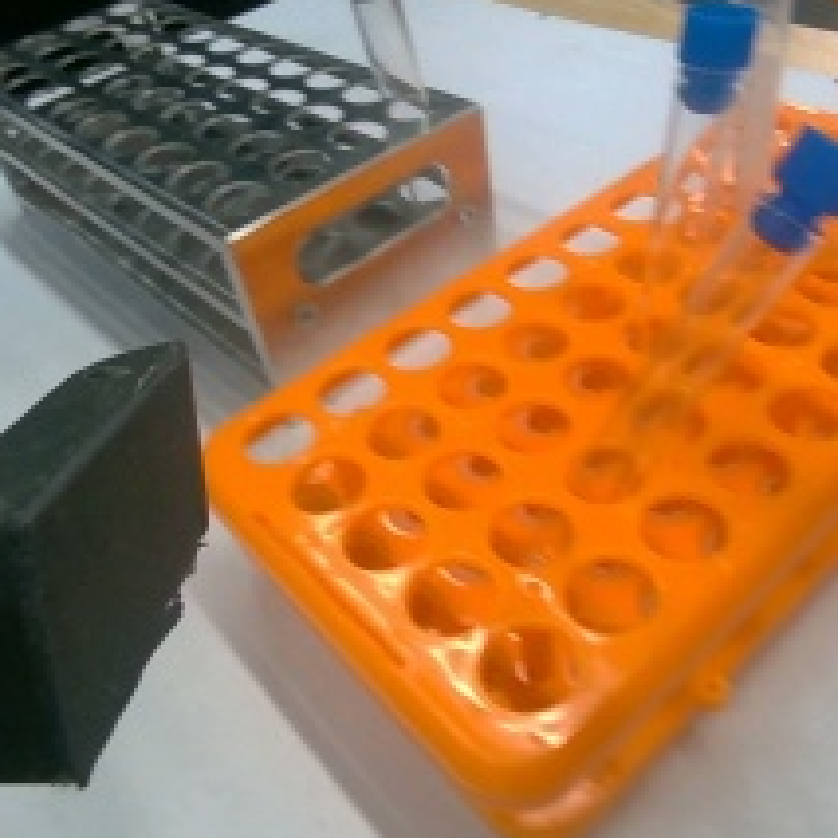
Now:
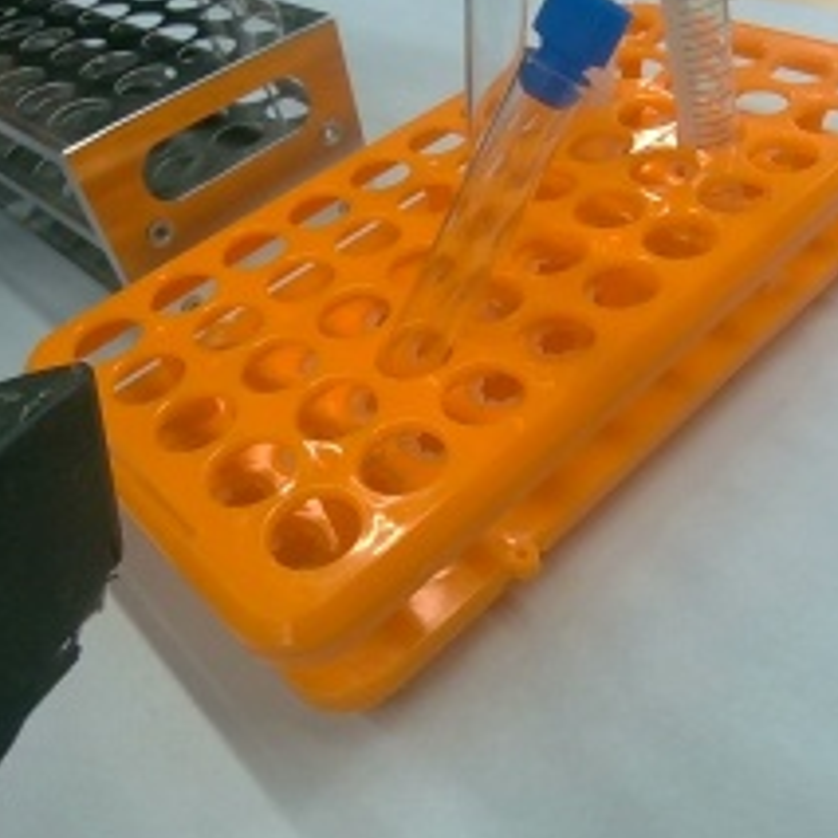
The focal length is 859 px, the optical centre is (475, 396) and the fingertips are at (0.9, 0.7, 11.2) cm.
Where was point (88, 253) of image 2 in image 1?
[216, 323]
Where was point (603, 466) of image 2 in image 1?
[791, 597]
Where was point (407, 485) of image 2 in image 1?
[611, 621]
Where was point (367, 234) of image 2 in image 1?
[535, 339]
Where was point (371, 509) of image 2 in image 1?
[584, 649]
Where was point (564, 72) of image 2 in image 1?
[800, 220]
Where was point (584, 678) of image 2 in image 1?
[771, 819]
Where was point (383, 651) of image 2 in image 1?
[579, 789]
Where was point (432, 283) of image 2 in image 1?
[628, 408]
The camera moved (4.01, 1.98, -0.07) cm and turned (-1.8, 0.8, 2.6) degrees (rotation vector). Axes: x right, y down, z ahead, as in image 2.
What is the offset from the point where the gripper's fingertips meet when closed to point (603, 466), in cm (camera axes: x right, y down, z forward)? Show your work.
In image 1: (791, 597)
Lens distortion: small
Corrected for the turn = (791, 597) rotated by (1.8, -0.8, -2.6) degrees = (784, 554)
Shift in x = 784 − 603 = 181 px
Pixels from centre = 784 − 475 = 309 px
Depth = (focal length × move right − pixels from centre × move ahead) / shift = (859 × 4.01 − 309 × (-0.07)) / 181 = (3444.59 − (-21.63)) / 181 = 3466.22 / 181 = 19.2 cm
Right of the camera = (x − centre x) × depth / focal length = (603 − 475) × 19.2 / 859 = 2.9 cm
Down from the camera = (y − centre y) × depth / focal length = (466 − 396) × 19.2 / 859 = 1.6 cm
From the fingertips = (right, down, depth) − fingertips = (2.9, 1.6, 19.2) − (0.9, 0.7, 11.2) = (2.0, 0.9, 8.0) cm
Between the fingers? no
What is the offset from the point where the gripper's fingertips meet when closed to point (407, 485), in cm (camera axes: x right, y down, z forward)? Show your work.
In image 1: (611, 621)
Lens distortion: small
Corrected for the turn = (611, 621) rotated by (1.8, -0.8, -2.6) degrees = (607, 586)
Shift in x = 607 − 407 = 200 px
Pixels from centre = 607 − 475 = 132 px
Depth = (focal length × move right − pixels from centre × move ahead) / shift = (859 × 4.01 − 132 × (-0.07)) / 200 = (3444.59 − (-9.24)) / 200 = 3453.83 / 200 = 17.3 cm
Right of the camera = (x − centre x) × depth / focal length = (407 − 475) × 17.3 / 859 = -1.4 cm
Down from the camera = (y − centre y) × depth / focal length = (485 − 396) × 17.3 / 859 = 1.8 cm
From the fingertips = (right, down, depth) − fingertips = (-1.4, 1.8, 17.3) − (0.9, 0.7, 11.2) = (-2.3, 1.1, 6.1) cm
Between the fingers? no
